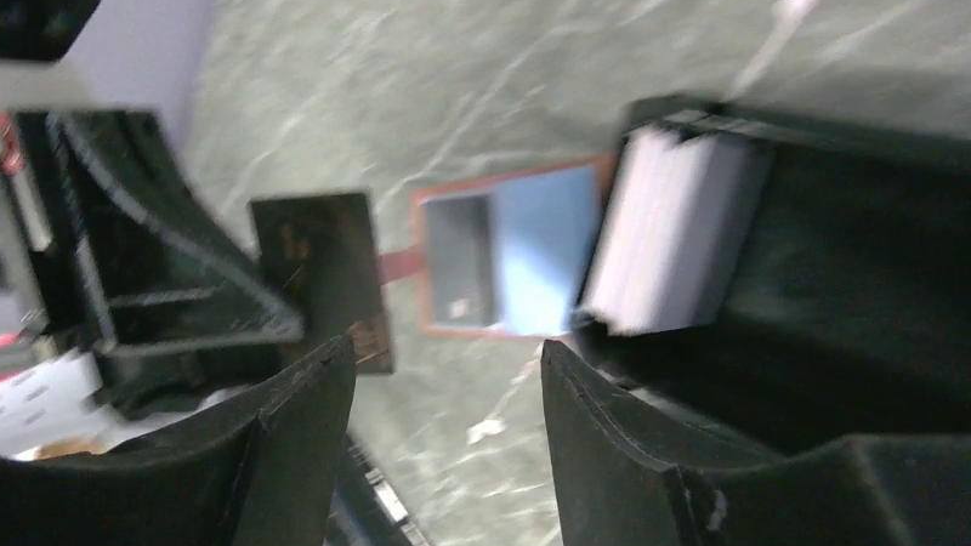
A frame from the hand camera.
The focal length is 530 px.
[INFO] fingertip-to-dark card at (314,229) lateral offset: 58 mm left
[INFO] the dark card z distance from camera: 222 mm
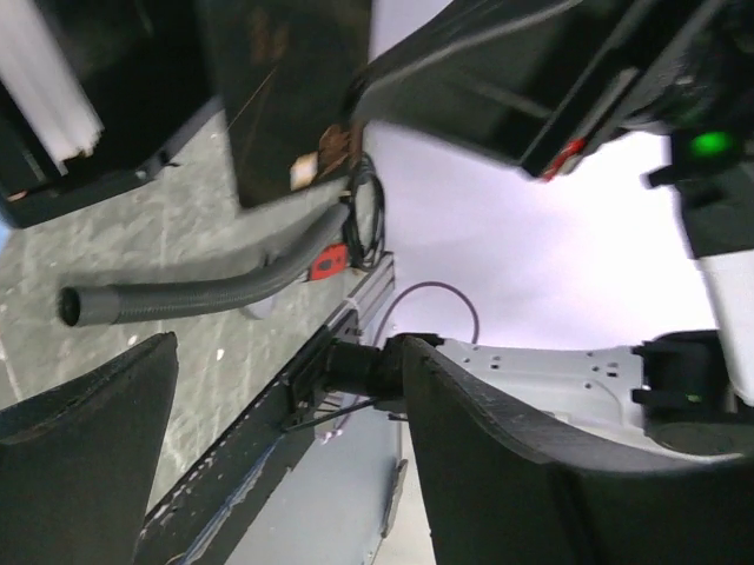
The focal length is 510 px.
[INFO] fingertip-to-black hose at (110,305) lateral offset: 111 mm left
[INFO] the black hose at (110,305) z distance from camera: 297 mm
